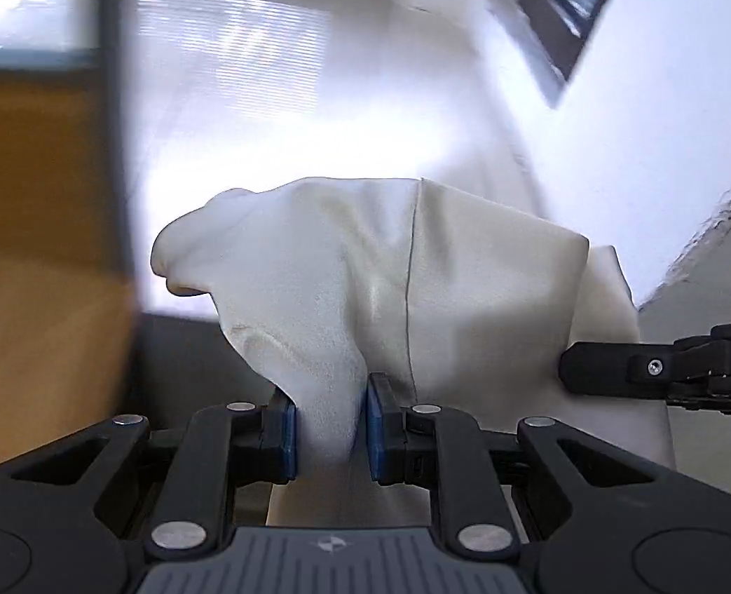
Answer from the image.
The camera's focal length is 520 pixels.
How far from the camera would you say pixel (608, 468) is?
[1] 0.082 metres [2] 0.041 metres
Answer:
1
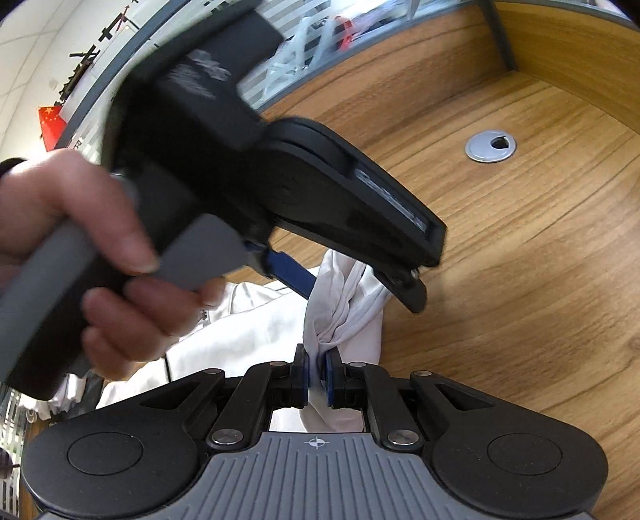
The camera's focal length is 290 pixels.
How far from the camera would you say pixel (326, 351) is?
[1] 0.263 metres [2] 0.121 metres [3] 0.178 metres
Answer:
2
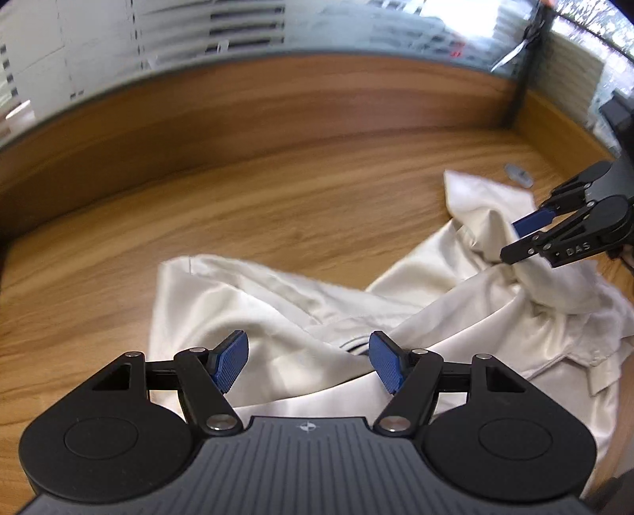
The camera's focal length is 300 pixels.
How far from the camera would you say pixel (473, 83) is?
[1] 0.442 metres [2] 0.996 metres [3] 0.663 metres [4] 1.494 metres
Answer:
1
